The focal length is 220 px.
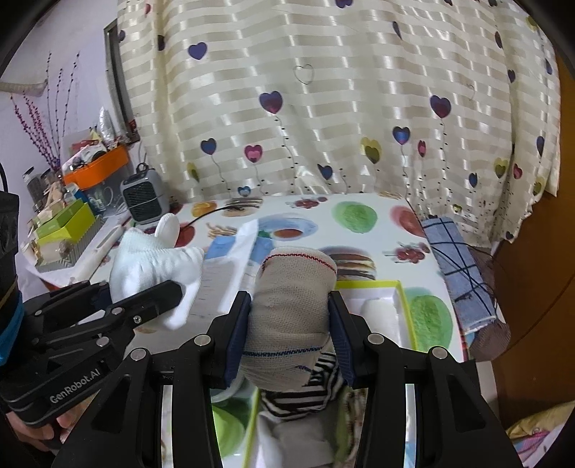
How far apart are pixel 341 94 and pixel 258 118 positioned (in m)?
0.221

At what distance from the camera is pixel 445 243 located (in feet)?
1.687

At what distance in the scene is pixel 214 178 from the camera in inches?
23.07

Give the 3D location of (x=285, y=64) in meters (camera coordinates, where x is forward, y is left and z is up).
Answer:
(0.390, 0.000, 0.409)

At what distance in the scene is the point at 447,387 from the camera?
1.78 inches

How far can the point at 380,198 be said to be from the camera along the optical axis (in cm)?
43.8

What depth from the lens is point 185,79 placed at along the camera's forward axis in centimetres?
40.9

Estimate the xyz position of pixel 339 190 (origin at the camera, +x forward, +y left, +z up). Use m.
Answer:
(0.583, -0.147, 0.140)

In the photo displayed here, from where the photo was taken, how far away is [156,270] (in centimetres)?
11.8

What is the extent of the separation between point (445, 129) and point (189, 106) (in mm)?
693

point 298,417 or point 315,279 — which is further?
point 298,417

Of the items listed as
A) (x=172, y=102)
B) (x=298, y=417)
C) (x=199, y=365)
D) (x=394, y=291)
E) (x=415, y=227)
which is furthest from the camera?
(x=172, y=102)

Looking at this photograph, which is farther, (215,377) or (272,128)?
(272,128)

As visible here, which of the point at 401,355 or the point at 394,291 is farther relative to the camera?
the point at 394,291

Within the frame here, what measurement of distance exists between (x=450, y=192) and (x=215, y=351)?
2.428ft

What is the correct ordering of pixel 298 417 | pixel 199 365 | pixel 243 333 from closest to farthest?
1. pixel 199 365
2. pixel 243 333
3. pixel 298 417

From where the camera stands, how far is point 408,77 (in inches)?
13.82

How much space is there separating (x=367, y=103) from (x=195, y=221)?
494mm

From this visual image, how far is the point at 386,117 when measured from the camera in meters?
0.431

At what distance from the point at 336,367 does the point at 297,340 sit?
0.118m

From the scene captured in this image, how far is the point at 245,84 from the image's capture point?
1.466 feet

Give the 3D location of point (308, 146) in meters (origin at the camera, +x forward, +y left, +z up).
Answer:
(0.541, -0.060, 0.248)

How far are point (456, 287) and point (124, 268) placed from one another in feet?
2.088
